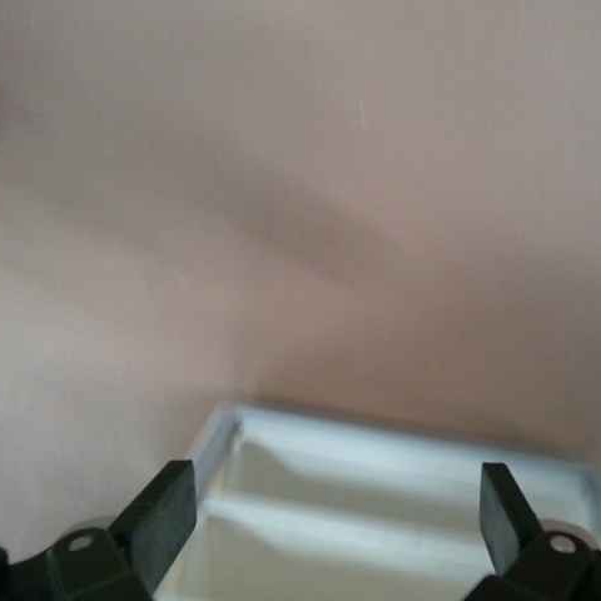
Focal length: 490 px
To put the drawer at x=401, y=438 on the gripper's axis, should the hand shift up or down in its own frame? down
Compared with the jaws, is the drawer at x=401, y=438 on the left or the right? right
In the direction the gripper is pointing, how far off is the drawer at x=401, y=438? 19.4 cm
